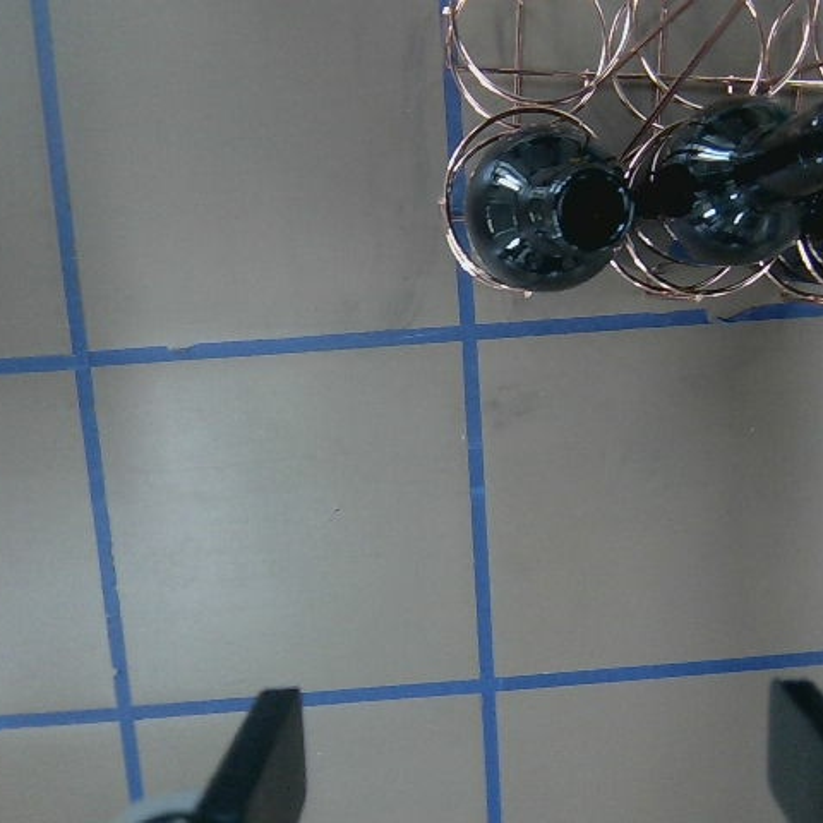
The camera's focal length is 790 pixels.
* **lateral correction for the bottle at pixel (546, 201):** right
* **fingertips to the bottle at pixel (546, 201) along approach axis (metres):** 0.12
